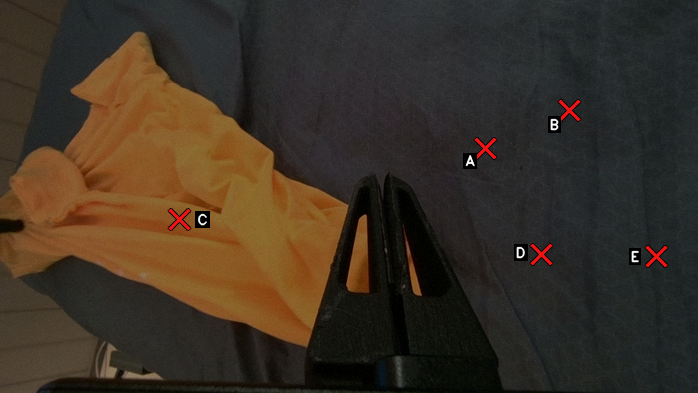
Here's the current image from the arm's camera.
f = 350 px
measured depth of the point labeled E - 15.6 centimeters
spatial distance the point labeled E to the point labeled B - 8.2 centimeters
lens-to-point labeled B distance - 18.6 centimeters
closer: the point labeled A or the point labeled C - the point labeled A
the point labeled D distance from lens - 18.1 centimeters
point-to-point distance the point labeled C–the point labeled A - 23.0 centimeters
